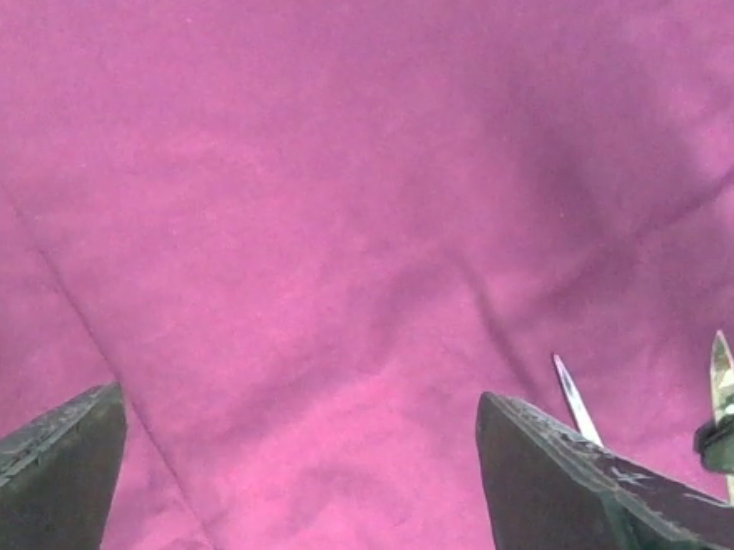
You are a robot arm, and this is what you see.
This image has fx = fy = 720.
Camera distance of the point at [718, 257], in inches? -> 18.8 inches
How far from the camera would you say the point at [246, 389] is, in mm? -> 357 millimetres
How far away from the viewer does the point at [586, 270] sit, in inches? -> 17.4 inches
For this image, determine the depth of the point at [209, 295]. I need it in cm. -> 36.0 centimetres
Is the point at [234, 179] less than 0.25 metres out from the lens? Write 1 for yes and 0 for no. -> 0
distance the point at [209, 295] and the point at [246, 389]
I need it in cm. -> 5.1 centimetres
